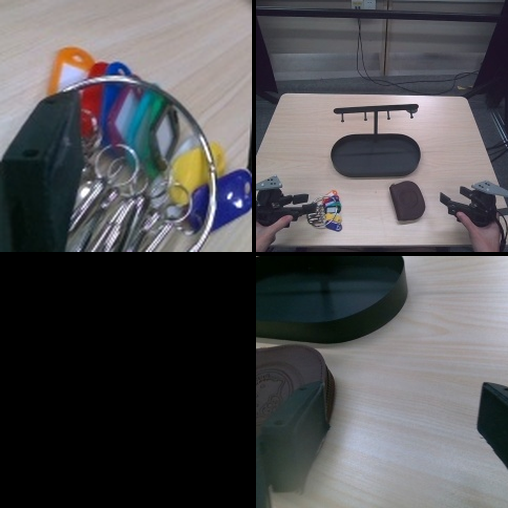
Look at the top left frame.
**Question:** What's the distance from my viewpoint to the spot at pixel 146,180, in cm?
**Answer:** 16.9

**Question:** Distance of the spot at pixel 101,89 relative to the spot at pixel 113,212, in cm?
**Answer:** 5.5

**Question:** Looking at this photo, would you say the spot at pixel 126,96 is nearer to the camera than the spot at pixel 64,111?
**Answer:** Nope.

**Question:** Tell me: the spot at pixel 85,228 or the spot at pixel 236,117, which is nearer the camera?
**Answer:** spot at pixel 85,228

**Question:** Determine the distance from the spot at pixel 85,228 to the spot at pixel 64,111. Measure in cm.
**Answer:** 7.6

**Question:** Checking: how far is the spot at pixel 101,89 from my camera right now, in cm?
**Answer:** 17.7

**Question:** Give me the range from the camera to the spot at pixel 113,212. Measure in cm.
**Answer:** 16.2

